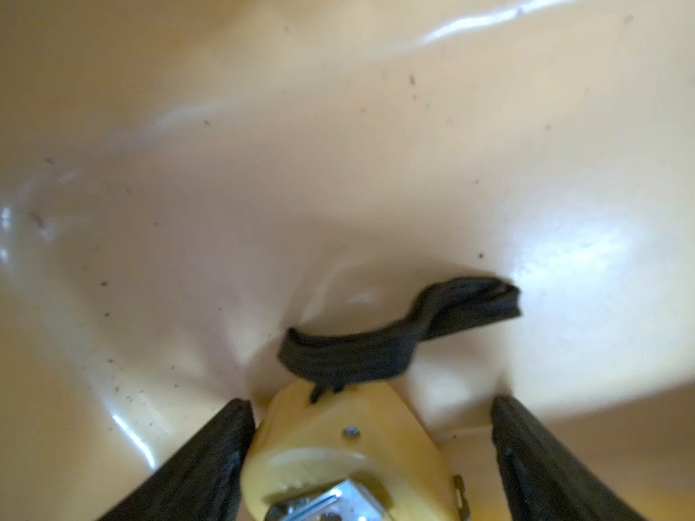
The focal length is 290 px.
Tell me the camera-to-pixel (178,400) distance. 10.4 cm.
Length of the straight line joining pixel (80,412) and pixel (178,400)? 2.9 cm.
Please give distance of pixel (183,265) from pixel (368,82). 6.5 cm.
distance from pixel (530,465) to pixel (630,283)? 5.0 cm.
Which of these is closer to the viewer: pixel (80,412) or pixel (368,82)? Pixel (368,82).
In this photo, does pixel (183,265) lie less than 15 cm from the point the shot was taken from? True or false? True.
